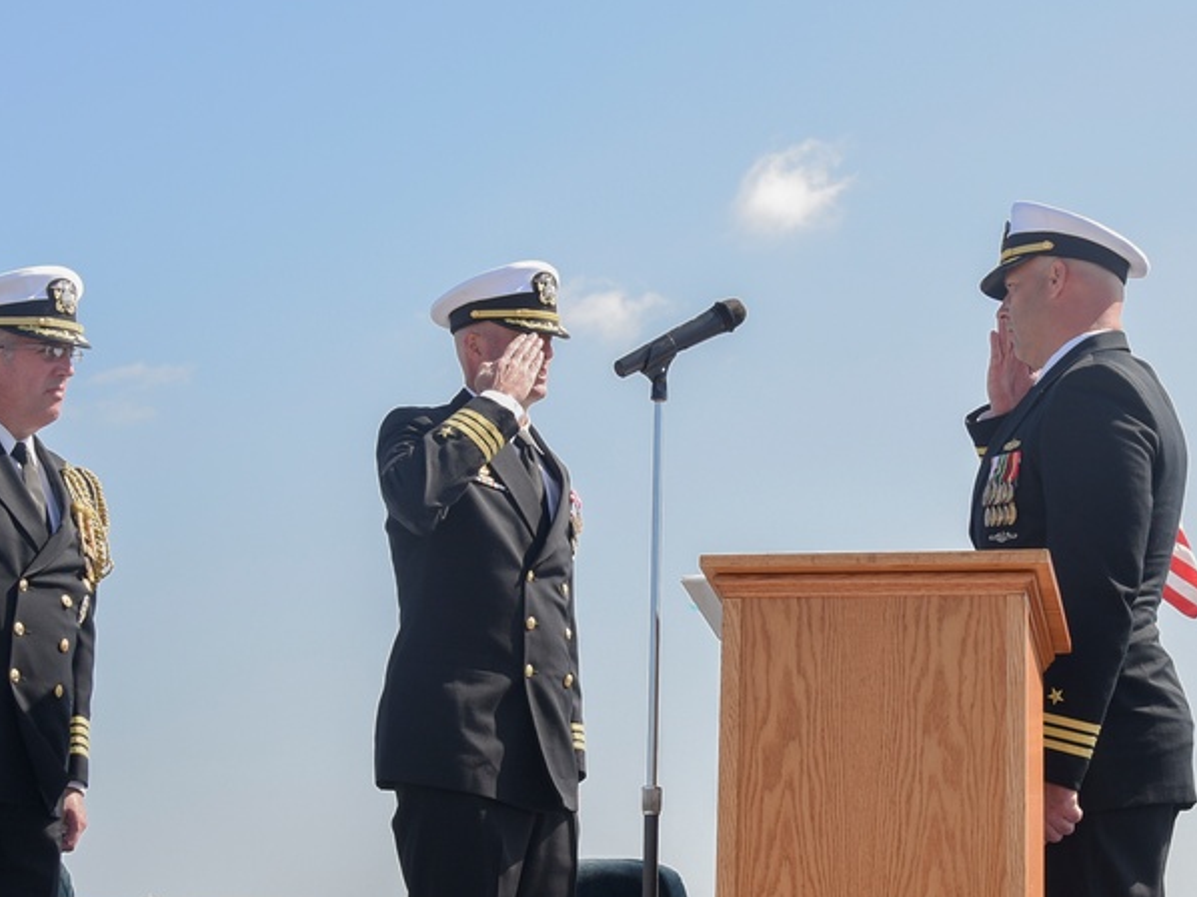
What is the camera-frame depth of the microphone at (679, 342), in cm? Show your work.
Opposite edges: (619, 377), (744, 304)
Actual size parallel to the image plane ≈ 24.2 cm
Size in the image = √((744 - 619)² + (377 - 304)²) = 145 px
Focal length ≈ 2040 px
Depth = focal length × actual size / size in the image = 2040 × 24.2 / 145 = 340.5 cm
